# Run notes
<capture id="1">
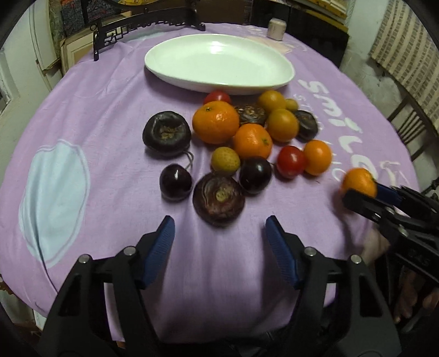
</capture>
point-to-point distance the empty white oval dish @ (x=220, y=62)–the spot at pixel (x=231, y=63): 2.1 centimetres.
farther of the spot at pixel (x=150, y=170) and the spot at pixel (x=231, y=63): The spot at pixel (x=231, y=63).
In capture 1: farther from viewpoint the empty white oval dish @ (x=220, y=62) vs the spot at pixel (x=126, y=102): The empty white oval dish @ (x=220, y=62).
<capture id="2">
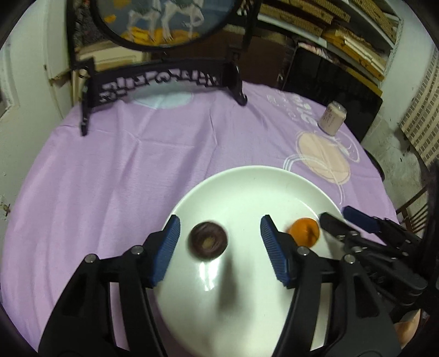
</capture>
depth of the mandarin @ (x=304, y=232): 16.9 centimetres.
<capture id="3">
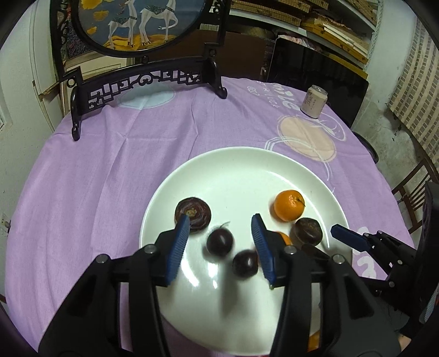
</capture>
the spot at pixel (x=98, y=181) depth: 20.3 centimetres.
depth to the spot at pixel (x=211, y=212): 19.7 centimetres.
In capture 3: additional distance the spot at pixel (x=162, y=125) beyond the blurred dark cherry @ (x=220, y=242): 15.5 centimetres.
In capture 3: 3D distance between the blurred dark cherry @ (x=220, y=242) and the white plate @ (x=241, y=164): 11.9 centimetres.
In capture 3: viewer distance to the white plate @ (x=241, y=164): 23.4 centimetres.
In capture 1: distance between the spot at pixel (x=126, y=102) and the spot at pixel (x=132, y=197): 13.7 centimetres.
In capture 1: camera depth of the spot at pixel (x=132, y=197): 13.0 centimetres.
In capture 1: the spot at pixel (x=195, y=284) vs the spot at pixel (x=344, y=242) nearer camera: The spot at pixel (x=195, y=284).
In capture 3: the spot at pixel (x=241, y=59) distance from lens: 88.8 centimetres.
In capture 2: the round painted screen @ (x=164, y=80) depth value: 32.7 centimetres.
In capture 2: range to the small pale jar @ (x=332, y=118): 37.1 centimetres.
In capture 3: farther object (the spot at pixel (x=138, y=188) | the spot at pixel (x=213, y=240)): The spot at pixel (x=138, y=188).
